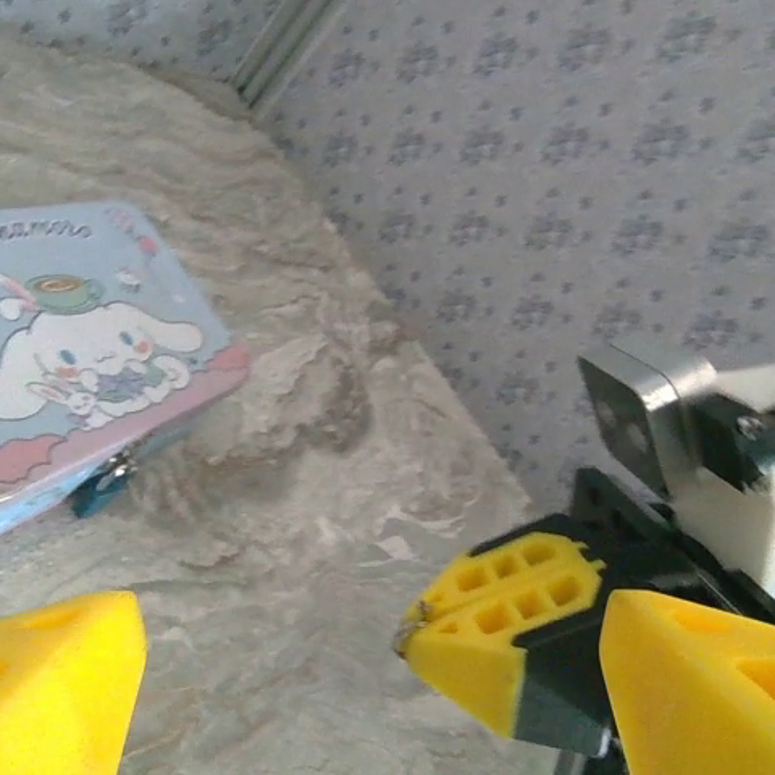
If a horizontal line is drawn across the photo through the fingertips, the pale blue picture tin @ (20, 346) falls above it.
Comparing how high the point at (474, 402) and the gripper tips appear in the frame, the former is higher.
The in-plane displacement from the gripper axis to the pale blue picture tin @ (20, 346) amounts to 5.9 in to the left and 1.1 in down.
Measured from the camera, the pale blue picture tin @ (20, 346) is 10.6 in away.
